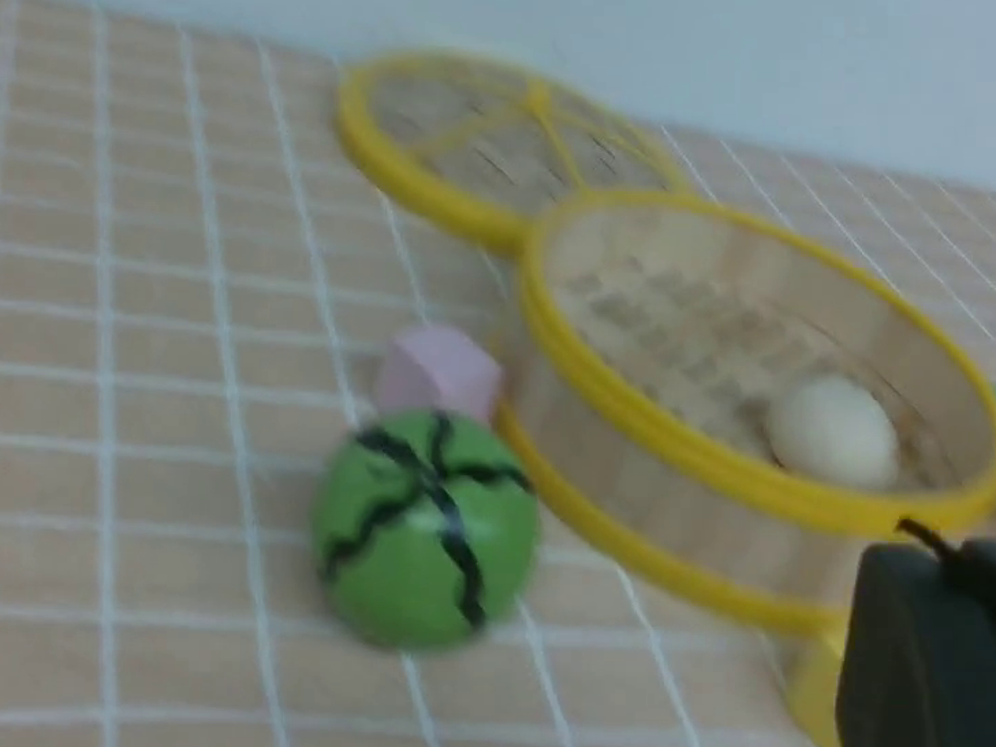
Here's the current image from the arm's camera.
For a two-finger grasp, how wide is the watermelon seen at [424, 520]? 7.0 centimeters
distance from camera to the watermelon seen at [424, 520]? 36.9 centimeters
